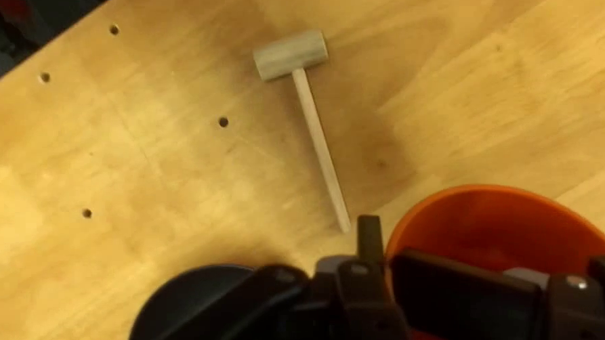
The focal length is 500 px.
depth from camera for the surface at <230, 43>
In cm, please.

46.0 cm.

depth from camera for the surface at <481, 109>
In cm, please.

45.0 cm.

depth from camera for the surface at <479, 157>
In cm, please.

45.1 cm.

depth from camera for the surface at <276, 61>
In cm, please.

43.1 cm.

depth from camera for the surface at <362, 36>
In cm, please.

45.5 cm.

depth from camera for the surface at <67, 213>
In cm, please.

47.3 cm.

